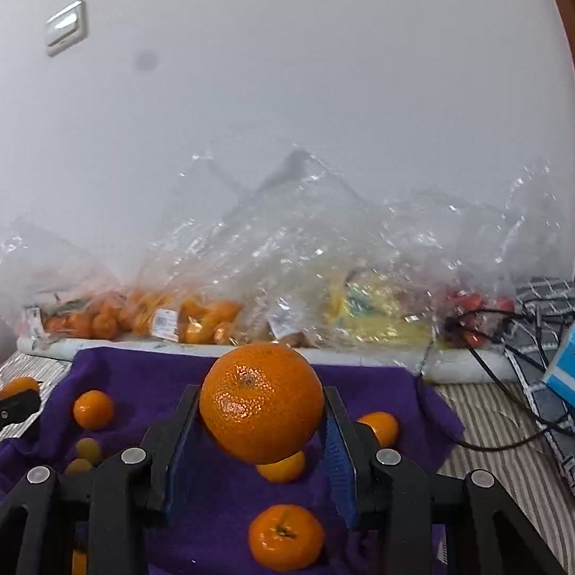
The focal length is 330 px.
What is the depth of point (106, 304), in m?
0.466
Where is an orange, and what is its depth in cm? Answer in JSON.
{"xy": [261, 391], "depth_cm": 9.4}
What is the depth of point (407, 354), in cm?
26.5
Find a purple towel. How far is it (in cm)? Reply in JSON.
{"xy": [203, 568], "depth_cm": 15.7}
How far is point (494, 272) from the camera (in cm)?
30.3
